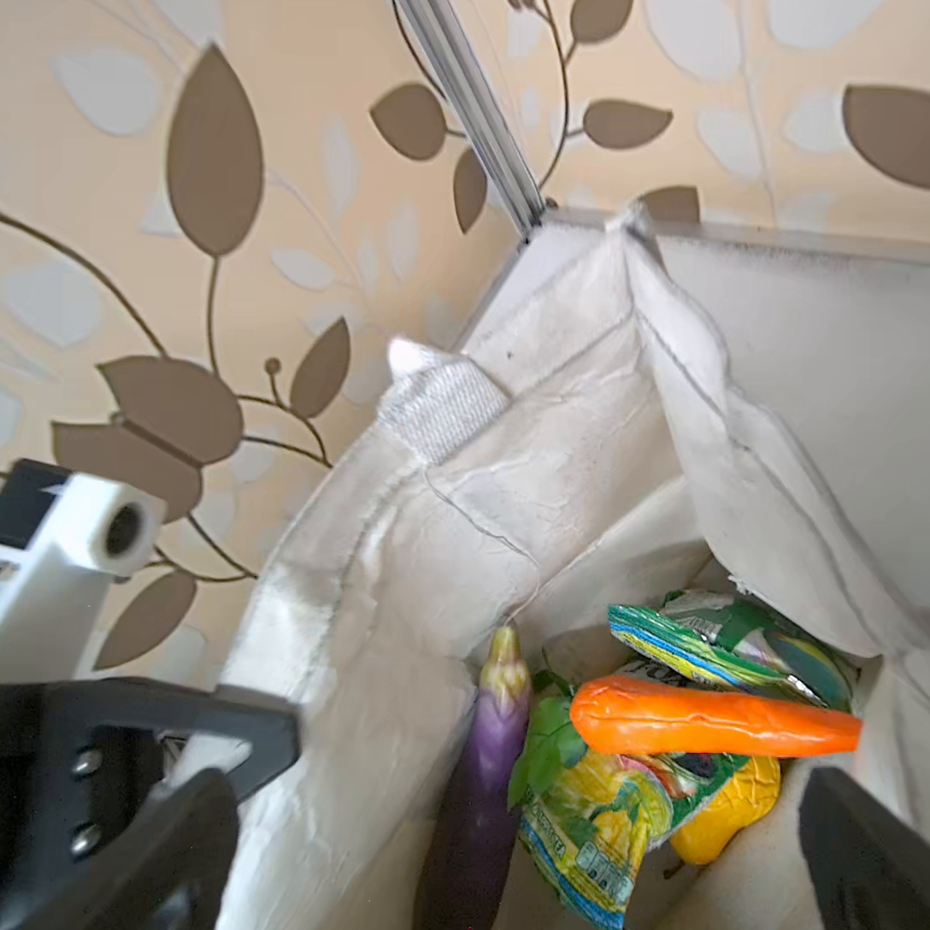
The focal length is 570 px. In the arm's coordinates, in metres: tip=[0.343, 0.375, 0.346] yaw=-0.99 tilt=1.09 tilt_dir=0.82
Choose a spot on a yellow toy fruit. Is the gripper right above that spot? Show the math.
Yellow toy fruit: pixel (749, 795)
Where the gripper would land: (742, 847)
Offset right in the picture ~ 0.012 m
Offset up in the picture ~ 0.022 m
Picture right, in the arm's axes = (cos(yaw), sin(yaw)) = (cos(-0.99), sin(-0.99)) = (0.549, -0.836)
Picture up, in the arm's axes = (-sin(yaw), cos(yaw)) = (0.836, 0.549)
Move = offset right * picture right + offset up * picture up = 0.012 * (0.549, -0.836) + 0.022 * (0.836, 0.549) = (0.025, 0.002) m
Goal = tip + move = (0.343, 0.375) + (0.025, 0.002) = (0.368, 0.377) m
Length of the move = sqrt(0.025**2 + 0.002**2) = 0.025 m
Lined up (within 0.02 m)? 0.025 >= 0.02, so no
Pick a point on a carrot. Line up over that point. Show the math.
Carrot: pixel (634, 716)
Where the gripper would land: (742, 847)
Offset right in the picture ~ -0.024 m
Offset up in the picture ~ 0.047 m
Picture right, in the arm's axes = (cos(yaw), sin(yaw)) = (cos(-0.99), sin(-0.99)) = (0.549, -0.836)
Picture up, in the arm's axes = (-sin(yaw), cos(yaw)) = (0.836, 0.549)
Move = offset right * picture right + offset up * picture up = -0.024 * (0.549, -0.836) + 0.047 * (0.836, 0.549) = (0.026, 0.046) m
Goal = tip + move = (0.343, 0.375) + (0.026, 0.046) = (0.369, 0.421) m
Length of the move = sqrt(0.026**2 + 0.046**2) = 0.053 m
Lined up before the move (within 0.02 m)? 0.053 >= 0.02, so no
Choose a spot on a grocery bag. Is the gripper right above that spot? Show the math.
Grocery bag: pixel (566, 460)
Where the gripper would land: (742, 847)
Offset right in the picture ~ -0.017 m
Offset up in the picture ~ 0.121 m
Picture right, in the arm's axes = (cos(yaw), sin(yaw)) = (cos(-0.99), sin(-0.99)) = (0.549, -0.836)
Picture up, in the arm's axes = (-sin(yaw), cos(yaw)) = (0.836, 0.549)
Move = offset right * picture right + offset up * picture up = -0.017 * (0.549, -0.836) + 0.121 * (0.836, 0.549) = (0.092, 0.081) m
Goal = tip + move = (0.343, 0.375) + (0.092, 0.081) = (0.435, 0.456) m
Length of the move = sqrt(0.092**2 + 0.081**2) = 0.123 m
Lined up (within 0.02 m)? 0.123 >= 0.02, so no
